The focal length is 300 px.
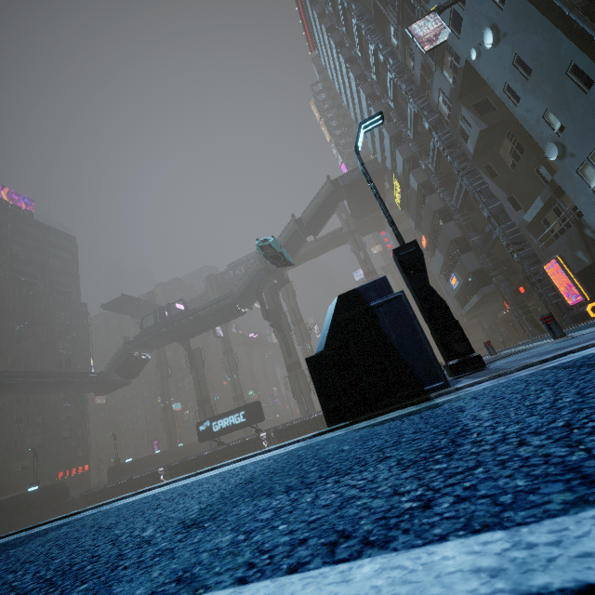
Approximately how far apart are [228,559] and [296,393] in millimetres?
41868

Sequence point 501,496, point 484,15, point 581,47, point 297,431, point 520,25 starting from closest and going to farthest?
1. point 501,496
2. point 581,47
3. point 520,25
4. point 484,15
5. point 297,431

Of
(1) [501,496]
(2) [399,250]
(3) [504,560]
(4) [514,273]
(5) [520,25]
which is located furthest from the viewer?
(4) [514,273]

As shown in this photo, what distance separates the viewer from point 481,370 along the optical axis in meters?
5.84

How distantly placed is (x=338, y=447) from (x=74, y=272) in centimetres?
7525

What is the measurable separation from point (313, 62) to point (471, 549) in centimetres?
8710

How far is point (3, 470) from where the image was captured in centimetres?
3919

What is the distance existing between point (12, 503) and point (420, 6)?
56.6 metres

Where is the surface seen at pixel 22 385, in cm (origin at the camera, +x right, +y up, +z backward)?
(-3405, -1089, -3688)

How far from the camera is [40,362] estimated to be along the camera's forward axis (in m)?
48.9

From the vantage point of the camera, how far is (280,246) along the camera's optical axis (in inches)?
874

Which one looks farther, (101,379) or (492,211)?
(101,379)

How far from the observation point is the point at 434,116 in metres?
21.1

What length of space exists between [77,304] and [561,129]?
7287 cm

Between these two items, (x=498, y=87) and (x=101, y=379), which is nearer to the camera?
(x=498, y=87)

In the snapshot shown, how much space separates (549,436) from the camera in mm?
1017

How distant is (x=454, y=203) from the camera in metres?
23.2

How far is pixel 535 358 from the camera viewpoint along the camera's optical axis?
4.33 meters

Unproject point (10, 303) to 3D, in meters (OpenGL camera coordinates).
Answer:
(-46.06, -0.97, -47.78)

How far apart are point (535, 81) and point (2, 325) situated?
66.9m

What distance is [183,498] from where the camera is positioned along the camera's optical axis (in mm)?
2512

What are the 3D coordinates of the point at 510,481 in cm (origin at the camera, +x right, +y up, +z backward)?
(57, -49, -79)

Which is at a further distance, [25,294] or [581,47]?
[25,294]
